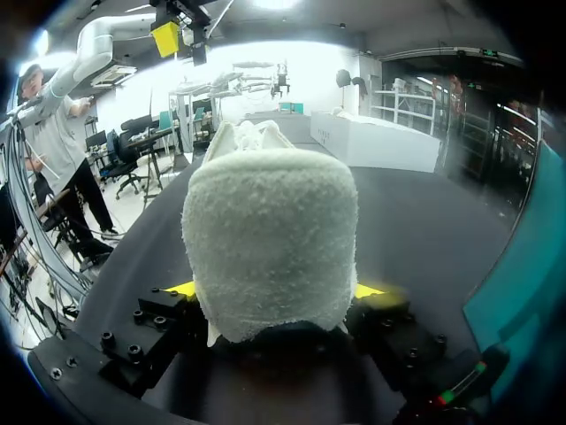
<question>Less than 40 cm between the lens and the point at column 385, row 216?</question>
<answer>yes</answer>
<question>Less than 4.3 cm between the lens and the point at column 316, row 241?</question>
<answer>no</answer>
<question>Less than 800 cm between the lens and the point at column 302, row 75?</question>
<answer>yes</answer>
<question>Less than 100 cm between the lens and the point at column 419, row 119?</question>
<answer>no</answer>
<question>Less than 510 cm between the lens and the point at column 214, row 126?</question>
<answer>yes</answer>
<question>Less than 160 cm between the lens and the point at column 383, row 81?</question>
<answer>no</answer>
